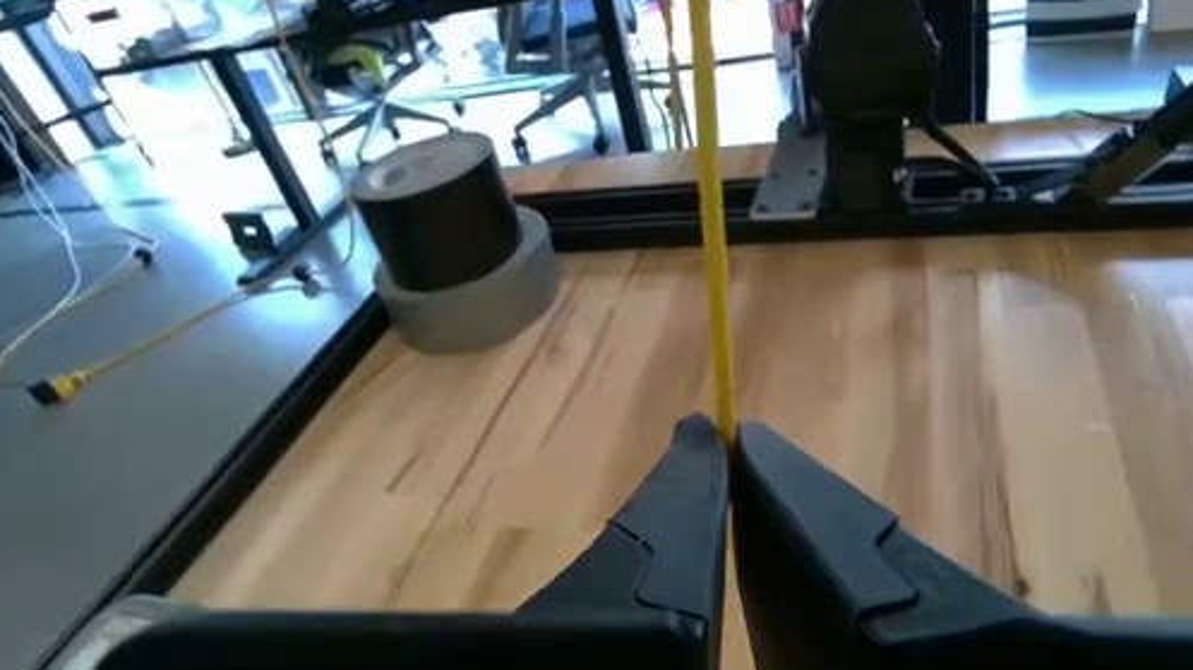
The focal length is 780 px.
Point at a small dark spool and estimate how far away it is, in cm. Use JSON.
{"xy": [430, 193], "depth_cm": 52.5}
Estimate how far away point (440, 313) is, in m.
0.553
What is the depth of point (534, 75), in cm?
305.8
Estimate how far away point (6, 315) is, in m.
2.945
